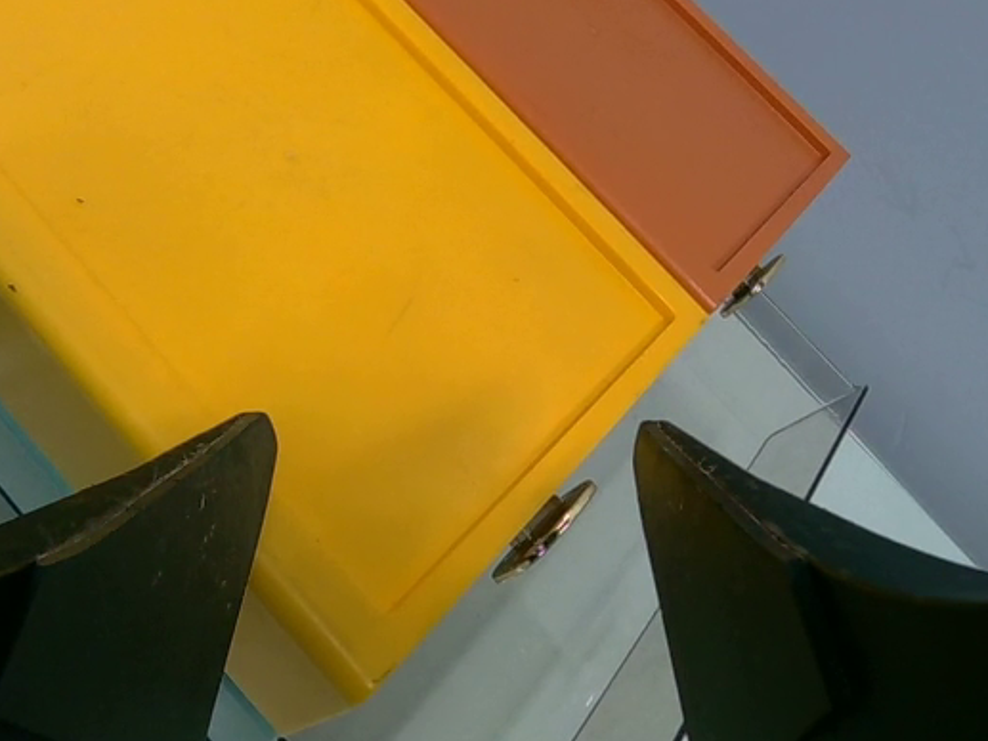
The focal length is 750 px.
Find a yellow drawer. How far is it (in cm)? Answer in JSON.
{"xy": [195, 184], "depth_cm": 18.8}
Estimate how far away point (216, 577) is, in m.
0.121
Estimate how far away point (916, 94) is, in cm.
54.3
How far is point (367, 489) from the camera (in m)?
0.167
